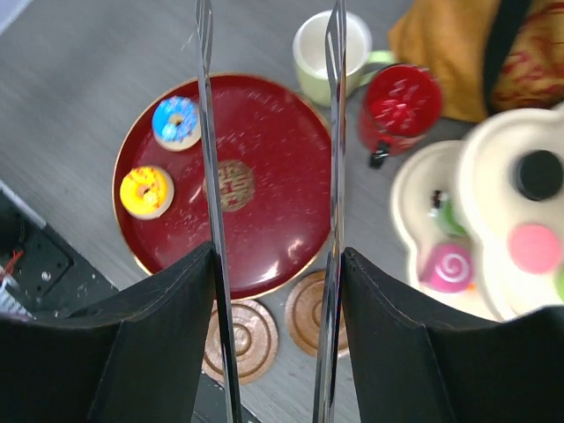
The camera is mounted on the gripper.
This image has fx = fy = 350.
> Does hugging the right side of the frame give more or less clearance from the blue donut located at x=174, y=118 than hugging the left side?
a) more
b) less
a
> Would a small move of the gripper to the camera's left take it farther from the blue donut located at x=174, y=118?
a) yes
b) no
b
